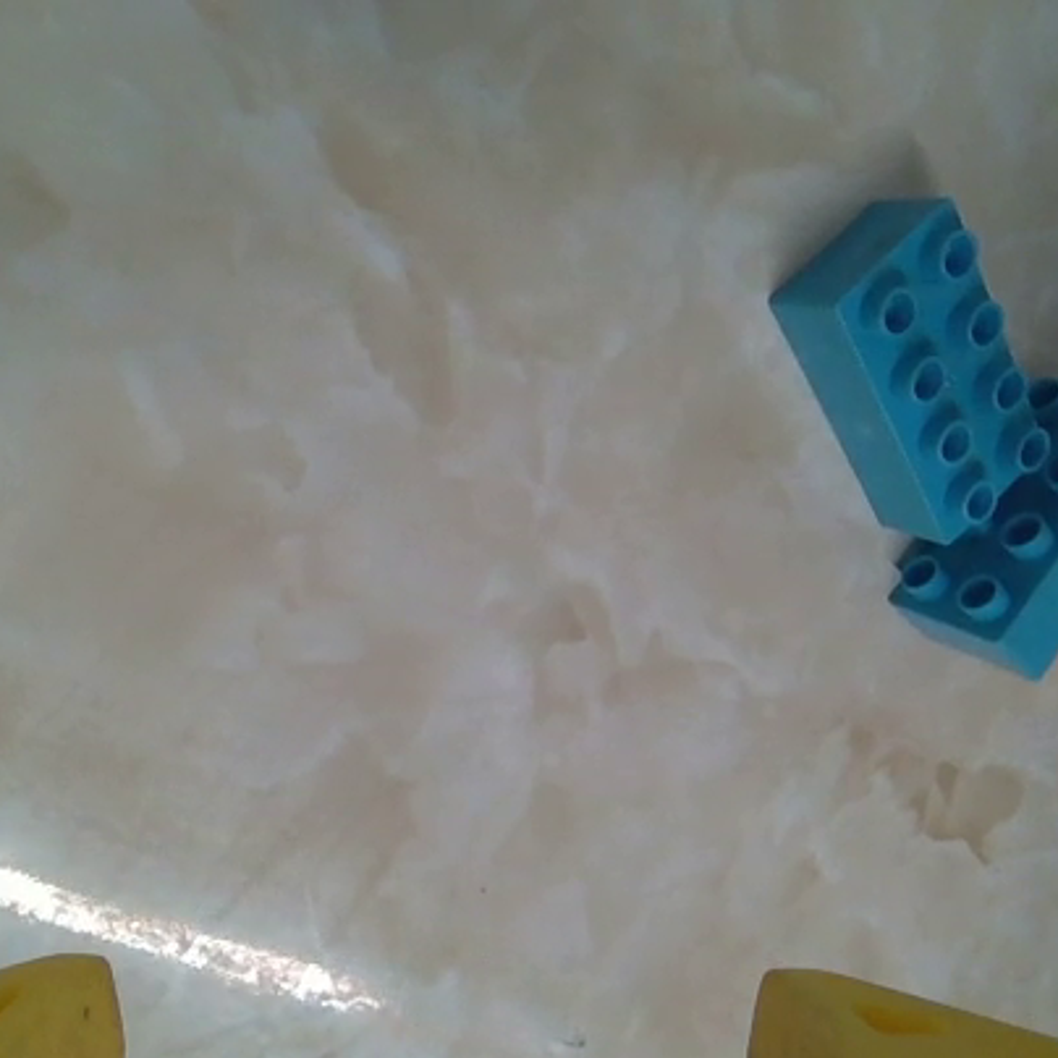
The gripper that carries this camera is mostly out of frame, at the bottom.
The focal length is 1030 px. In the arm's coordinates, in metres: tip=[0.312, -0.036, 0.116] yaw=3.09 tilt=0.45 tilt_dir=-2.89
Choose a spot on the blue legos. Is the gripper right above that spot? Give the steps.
Blue legos: at (920, 370)
Spot straight below the gripper: (196, 657)
Gap right in the picture ≈ 0.134 m
Gap up in the picture ≈ 0.048 m
Picture right, in the arm's axes = (cos(yaw), sin(yaw)) = (cos(3.09), sin(3.09)) = (-0.999, 0.052)
Picture up, in the arm's axes = (-sin(yaw), cos(yaw)) = (-0.052, -0.999)
Move = gap right × picture right + gap up × picture up = 0.134 × (-0.999, 0.052) + 0.048 × (-0.052, -0.999) = (-0.136, -0.041) m
Goal = tip + move = (0.312, -0.036) + (-0.136, -0.041) = (0.176, -0.077) m
Distance to move = √((-0.136)² + (-0.041)²) = 0.142 m
Lined up (within 0.02 m)? 0.142 ≥ 0.02, so no
